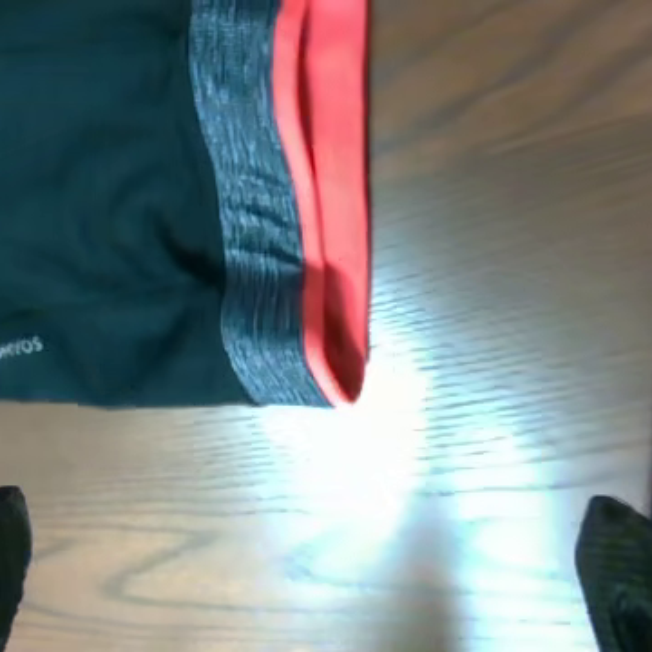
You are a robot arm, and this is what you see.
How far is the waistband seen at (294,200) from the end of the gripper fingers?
About 0.174 meters.

